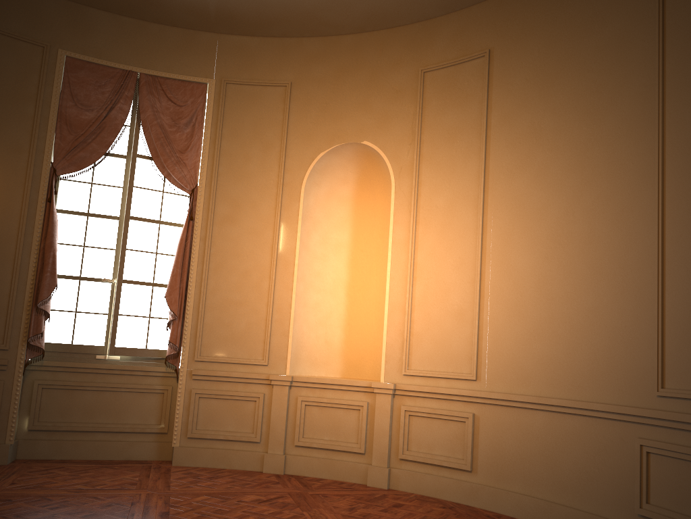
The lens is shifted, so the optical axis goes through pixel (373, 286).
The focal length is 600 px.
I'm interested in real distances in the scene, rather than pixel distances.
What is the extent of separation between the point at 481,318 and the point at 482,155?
138 centimetres

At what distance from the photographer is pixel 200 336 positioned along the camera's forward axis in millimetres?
5688

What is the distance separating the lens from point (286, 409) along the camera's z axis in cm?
552

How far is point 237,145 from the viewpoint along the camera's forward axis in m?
5.94

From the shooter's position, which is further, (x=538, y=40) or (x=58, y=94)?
(x=58, y=94)

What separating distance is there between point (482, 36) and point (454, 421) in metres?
3.31

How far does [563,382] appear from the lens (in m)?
4.22

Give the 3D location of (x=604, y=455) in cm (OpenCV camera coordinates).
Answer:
(150, 109, 388)

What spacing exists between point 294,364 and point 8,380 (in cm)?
247

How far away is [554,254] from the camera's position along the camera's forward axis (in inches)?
174

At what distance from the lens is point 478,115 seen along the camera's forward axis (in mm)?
5144

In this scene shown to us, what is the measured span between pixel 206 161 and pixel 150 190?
62 centimetres

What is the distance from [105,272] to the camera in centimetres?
578

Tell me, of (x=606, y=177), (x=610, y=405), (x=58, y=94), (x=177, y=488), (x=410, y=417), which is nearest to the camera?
(x=610, y=405)

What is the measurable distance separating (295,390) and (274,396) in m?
0.21

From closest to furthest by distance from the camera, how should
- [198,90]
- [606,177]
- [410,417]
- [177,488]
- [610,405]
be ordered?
[610,405], [606,177], [177,488], [410,417], [198,90]

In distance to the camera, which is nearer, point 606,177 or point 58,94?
point 606,177

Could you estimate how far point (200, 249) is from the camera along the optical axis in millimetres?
5800

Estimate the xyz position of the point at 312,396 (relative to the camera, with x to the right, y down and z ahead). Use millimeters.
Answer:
(-564, 1007, 5529)

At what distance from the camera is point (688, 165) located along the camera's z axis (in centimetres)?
352

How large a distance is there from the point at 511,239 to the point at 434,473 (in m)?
2.01

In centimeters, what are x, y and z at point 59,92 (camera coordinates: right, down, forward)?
(-291, -180, 555)

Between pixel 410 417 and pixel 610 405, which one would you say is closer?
pixel 610 405
